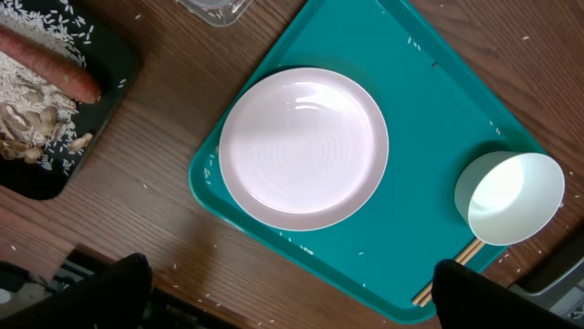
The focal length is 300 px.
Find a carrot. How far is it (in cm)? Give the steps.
Pixel: (56, 68)
Endpoints: (40, 76), (55, 54)
Size in pixels = √((55 − 40)² + (76 − 54)²) = 27 px
Physical size ≈ 2.3 cm
Depth = focal length × physical size / size in pixels = 300 × 2.3 / 27 = 25.6 cm
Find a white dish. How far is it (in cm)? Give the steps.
Pixel: (305, 141)
Endpoints: (219, 149), (388, 149)
Size in pixels = 388 − 219 = 169 px
Physical size ≈ 19.0 cm
Depth = focal length × physical size / size in pixels = 300 × 19.0 / 169 = 33.7 cm
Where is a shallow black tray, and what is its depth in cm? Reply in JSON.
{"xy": [112, 60], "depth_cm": 28.3}
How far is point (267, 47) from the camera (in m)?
0.302
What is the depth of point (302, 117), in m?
0.326
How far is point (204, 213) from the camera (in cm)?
35.6
